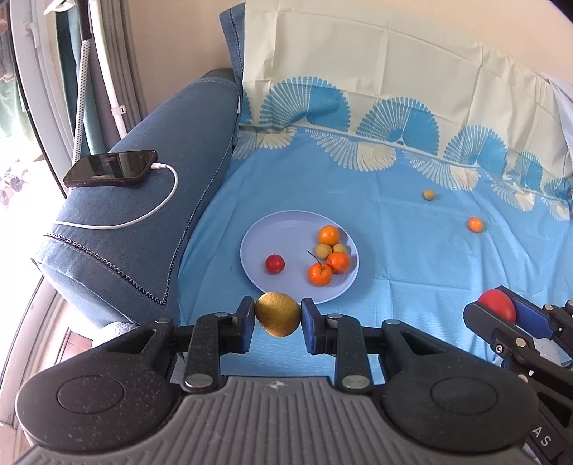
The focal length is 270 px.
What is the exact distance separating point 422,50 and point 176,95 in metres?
0.690

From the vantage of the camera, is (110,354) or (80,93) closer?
(110,354)

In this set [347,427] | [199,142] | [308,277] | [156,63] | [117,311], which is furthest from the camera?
[156,63]

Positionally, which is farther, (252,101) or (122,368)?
(252,101)

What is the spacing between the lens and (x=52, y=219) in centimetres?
27.4

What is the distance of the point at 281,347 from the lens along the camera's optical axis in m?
0.355

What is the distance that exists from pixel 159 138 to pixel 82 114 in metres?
0.395

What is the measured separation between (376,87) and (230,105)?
0.405 meters

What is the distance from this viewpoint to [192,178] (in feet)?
1.466

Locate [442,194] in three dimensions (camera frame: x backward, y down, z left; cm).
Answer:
(-59.6, -11.6, -42.7)

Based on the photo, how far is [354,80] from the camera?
61.9 cm

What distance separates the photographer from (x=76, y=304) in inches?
11.40

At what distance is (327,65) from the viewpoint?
1.976 feet

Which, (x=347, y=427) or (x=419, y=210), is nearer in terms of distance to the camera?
(x=347, y=427)

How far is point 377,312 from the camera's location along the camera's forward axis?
0.392m

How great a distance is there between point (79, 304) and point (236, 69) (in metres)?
0.723

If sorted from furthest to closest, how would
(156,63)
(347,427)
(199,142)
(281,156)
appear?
1. (156,63)
2. (281,156)
3. (199,142)
4. (347,427)

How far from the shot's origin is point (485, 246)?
1.597 ft

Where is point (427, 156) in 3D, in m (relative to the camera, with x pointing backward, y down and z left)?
(-0.700, -0.255, -0.455)

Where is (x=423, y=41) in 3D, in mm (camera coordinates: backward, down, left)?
(-509, -556, -403)

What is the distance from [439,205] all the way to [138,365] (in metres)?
0.679

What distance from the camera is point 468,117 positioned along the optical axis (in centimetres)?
61.6

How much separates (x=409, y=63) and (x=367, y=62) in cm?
12.6
